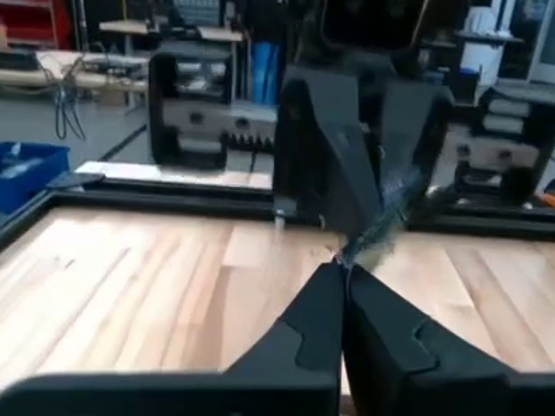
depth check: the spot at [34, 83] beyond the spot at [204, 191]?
Yes
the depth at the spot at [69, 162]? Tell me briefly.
288.0 cm or so.
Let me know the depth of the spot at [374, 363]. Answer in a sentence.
It's roughly 7.2 cm from the lens.
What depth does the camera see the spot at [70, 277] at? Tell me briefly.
48.3 cm.
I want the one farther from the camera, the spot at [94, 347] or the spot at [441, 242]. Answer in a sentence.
The spot at [441, 242] is deeper.
